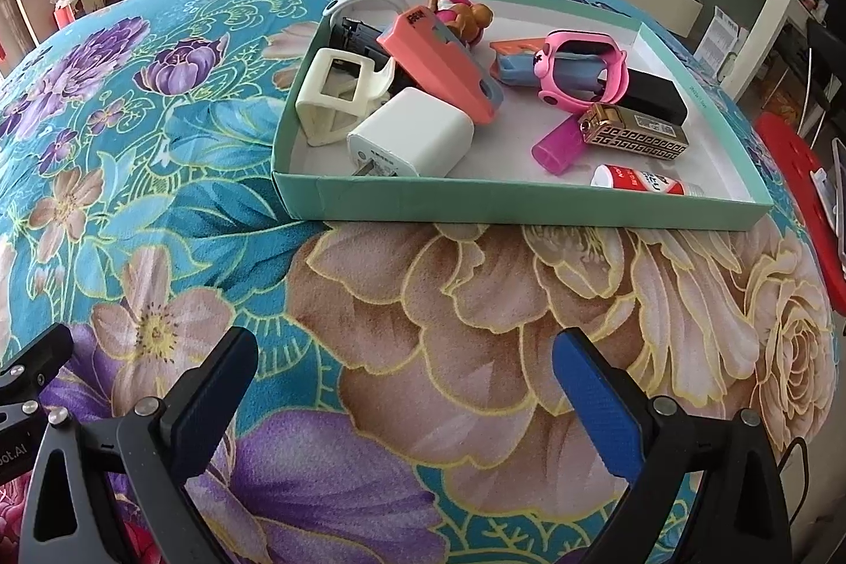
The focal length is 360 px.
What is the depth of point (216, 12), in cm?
27.7
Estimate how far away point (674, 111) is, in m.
0.171
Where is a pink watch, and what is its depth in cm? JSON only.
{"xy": [582, 73], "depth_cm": 17.8}
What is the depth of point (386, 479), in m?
0.100
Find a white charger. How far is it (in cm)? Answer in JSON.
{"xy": [410, 140], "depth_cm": 14.5}
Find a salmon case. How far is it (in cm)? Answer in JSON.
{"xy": [439, 62], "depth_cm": 15.5}
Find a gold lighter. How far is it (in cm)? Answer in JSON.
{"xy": [631, 132], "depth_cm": 15.9}
